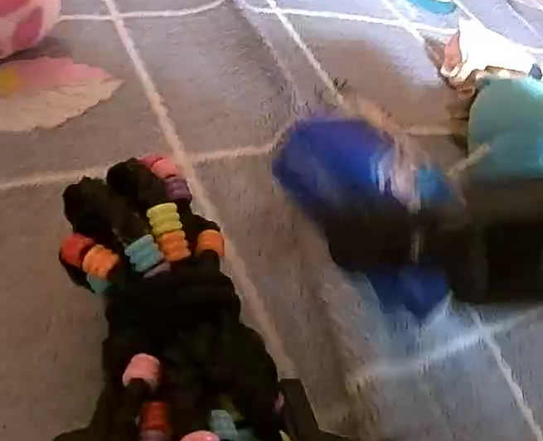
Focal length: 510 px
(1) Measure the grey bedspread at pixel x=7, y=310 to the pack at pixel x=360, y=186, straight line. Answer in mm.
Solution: 110 mm
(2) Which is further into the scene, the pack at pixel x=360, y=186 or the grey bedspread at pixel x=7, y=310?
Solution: the pack
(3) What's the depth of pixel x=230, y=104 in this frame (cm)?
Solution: 21.5 cm
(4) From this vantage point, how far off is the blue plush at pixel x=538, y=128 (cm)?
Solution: 19.4 cm
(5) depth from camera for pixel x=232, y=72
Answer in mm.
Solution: 230 mm
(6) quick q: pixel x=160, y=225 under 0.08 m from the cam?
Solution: nope
